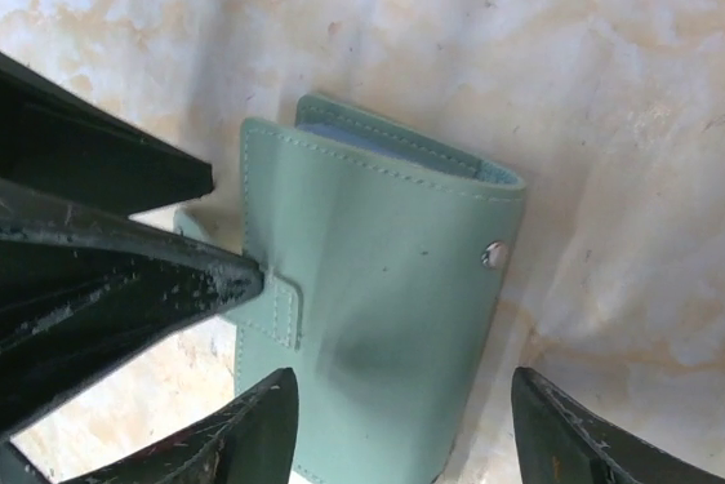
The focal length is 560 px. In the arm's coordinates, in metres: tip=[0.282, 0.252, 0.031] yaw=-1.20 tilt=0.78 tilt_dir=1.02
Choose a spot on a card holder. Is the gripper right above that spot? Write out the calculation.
Card holder: pixel (381, 214)
Where the gripper would land: (406, 380)
Error right in the picture ≈ -0.002 m
Error up in the picture ≈ 0.044 m
Picture right, in the arm's axes = (cos(yaw), sin(yaw)) = (cos(-1.20), sin(-1.20)) = (0.362, -0.932)
Picture up, in the arm's axes = (-sin(yaw), cos(yaw)) = (0.932, 0.362)
Move = error right × picture right + error up × picture up = -0.002 × (0.362, -0.932) + 0.044 × (0.932, 0.362) = (0.040, 0.018) m
Goal = tip + move = (0.282, 0.252) + (0.040, 0.018) = (0.322, 0.270) m
Distance to move = √(0.040² + 0.018²) = 0.044 m
Lined up (within 0.02 m)? 0.044 ≥ 0.02, so no
